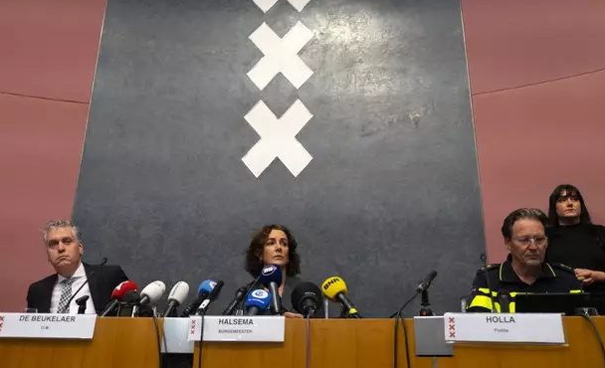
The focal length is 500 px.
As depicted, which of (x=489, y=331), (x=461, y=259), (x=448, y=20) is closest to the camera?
(x=489, y=331)

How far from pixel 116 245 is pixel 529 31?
307 cm

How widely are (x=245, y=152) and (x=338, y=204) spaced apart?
29.0 inches

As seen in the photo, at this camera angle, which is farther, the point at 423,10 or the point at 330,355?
the point at 423,10

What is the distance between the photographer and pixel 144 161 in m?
3.41

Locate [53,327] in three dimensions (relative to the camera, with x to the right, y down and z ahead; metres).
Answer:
(-0.79, 0.46, 1.59)

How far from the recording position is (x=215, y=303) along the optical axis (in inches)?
121

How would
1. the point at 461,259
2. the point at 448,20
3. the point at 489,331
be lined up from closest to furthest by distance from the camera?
the point at 489,331 → the point at 461,259 → the point at 448,20

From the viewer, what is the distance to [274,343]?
1513 millimetres

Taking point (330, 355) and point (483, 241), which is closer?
point (330, 355)

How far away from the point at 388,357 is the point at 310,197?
6.09ft

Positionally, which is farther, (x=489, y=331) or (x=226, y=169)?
(x=226, y=169)

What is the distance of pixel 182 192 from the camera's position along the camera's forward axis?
3.33 meters

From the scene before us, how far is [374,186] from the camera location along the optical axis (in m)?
3.26

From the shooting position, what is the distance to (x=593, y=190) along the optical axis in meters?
2.93

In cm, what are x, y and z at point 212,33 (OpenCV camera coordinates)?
(-68, -113, 379)

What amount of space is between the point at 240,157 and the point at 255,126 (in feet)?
0.82

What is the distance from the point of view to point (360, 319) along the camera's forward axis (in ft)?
5.00

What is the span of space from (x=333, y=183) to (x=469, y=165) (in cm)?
86

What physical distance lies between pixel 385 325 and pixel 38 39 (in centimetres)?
335

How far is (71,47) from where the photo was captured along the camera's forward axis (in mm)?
3648

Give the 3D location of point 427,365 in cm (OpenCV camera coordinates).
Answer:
(36, 52, 144)

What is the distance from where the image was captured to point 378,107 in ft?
11.3
